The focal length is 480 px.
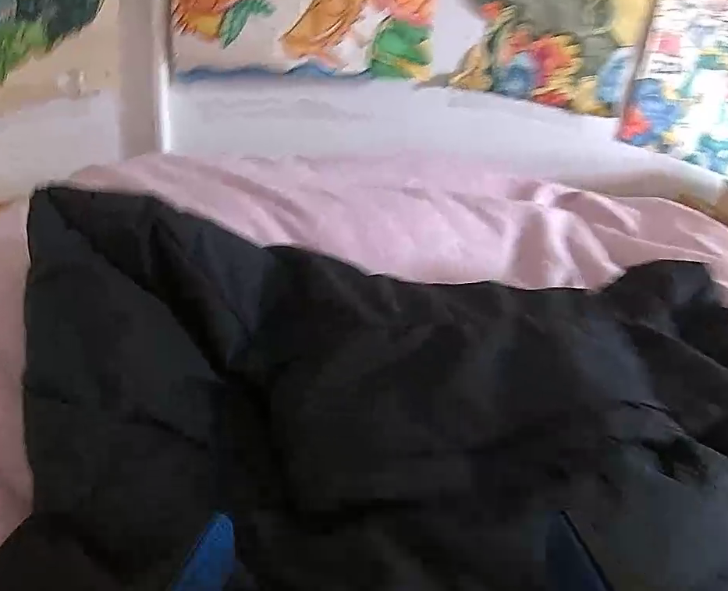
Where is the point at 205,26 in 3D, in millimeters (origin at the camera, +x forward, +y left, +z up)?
(391, 151, 265)

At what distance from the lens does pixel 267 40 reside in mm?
413

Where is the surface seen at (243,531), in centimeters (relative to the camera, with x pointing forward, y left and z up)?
(15.4, 4.5, -8.4)

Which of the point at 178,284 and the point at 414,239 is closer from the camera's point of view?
the point at 178,284

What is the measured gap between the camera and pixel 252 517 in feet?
0.520

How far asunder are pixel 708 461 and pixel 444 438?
0.505 feet

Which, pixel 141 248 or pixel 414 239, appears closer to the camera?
pixel 141 248

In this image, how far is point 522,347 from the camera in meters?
0.214

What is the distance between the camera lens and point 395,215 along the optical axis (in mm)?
371

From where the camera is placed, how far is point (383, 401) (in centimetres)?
18.7

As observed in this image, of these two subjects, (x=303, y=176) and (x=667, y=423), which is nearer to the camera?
(x=667, y=423)

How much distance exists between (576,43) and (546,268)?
30.3cm

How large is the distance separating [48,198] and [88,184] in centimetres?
13.0

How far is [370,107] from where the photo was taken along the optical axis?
489mm

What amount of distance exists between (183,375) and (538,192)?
0.417 m

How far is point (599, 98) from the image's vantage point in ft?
1.693

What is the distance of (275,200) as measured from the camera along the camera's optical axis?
1.140ft

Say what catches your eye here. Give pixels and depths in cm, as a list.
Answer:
- pink sheet (384, 214): 36.8 cm
- large dark navy padded jacket (384, 408): 18.4 cm
